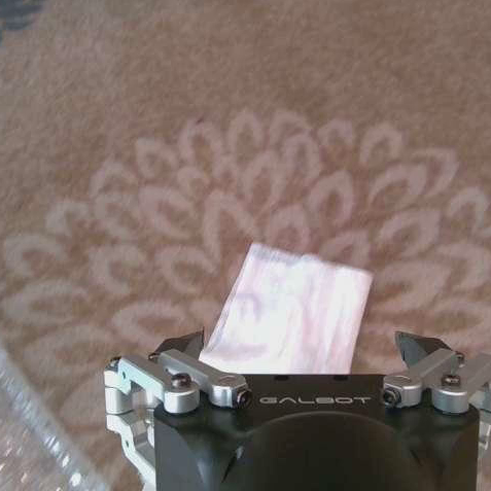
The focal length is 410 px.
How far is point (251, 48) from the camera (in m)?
0.430
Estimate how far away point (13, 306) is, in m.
0.298
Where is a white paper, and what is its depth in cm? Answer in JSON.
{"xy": [291, 315], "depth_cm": 28.1}
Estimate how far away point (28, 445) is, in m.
0.253
